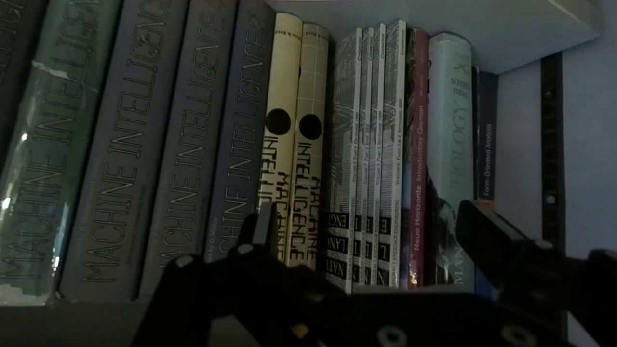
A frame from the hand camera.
| the pale blue-green book at (450,97) camera distance | 0.288 meters. |
| range to the spot at (234,112) | 0.271 meters. |
| the spot at (128,251) z distance from camera | 0.225 meters. |
